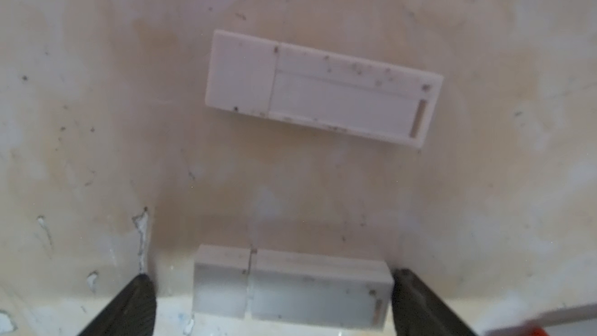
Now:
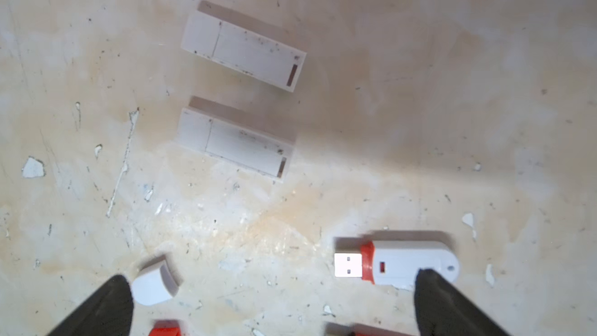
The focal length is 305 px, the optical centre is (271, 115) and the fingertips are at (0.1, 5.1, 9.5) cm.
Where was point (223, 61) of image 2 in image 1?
[290, 115]
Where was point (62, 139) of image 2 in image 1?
[29, 275]
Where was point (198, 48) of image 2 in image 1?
[240, 101]
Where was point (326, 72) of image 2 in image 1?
[464, 97]
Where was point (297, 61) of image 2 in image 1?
[427, 93]
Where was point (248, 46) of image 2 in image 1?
[335, 83]
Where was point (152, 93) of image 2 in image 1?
[165, 181]
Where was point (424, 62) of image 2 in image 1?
out of view
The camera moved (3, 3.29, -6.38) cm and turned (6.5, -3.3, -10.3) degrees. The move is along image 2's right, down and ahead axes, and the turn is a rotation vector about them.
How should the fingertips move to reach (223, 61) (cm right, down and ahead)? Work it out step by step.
Match in image 1: (290, 115)
Lens distortion: small
Corrected for the turn = (290, 115) rotated by (-6.5, 3.3, 10.3) degrees = (304, 155)
Shift in y = 155 − 61 = 94 px
Pixels from centre = 155 − 115 = 40 px
Depth = (focal length × move down − pixels from centre × move ahead) ÷ shift = (305 × 3.29 − 40 × (-6.38)) ÷ 94 = (1003.45 − (-255.2)) ÷ 94 = 1258.65 ÷ 94 = 13.4 cm
Right of the camera ≈ -2.1 cm
Down from the camera ≈ -2.2 cm
Offset = (right, down, depth) − fingertips = (-2.1, -2.2, 13.4) − (0.1, 5.1, 9.5) = (-2.2, -7.3, 3.9) cm
Between the fingers? no
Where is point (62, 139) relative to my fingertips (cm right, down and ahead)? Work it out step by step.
Match in image 1: (29, 275)
Lens distortion: small
Corrected for the turn = (29, 275) rotated by (-6.5, 3.3, 10.3) degrees = (16, 267)
Shift in y = 267 − 139 = 128 px
Pixels from centre = 267 − 115 = 152 px
Depth = (focal length × move down − pixels from centre × move ahead) ÷ shift = (305 × 3.29 − 152 × (-6.38)) ÷ 128 = (1003.45 − (-969.76)) ÷ 128 = 1973.21 ÷ 128 = 15.4 cm
Right of the camera = (x − centre x) × depth ÷ focal length = (62 − 271) × 15.4 ÷ 305 = -10.6 cm
Down from the camera = (y − centre y) × depth ÷ focal length = (139 − 115) × 15.4 ÷ 305 = 1.2 cm
Offset = (right, down, depth) − fingertips = (-10.6, 1.2, 15.4) − (0.1, 5.1, 9.5) = (-10.7, -3.9, 5.9) cm
Between the fingers? no
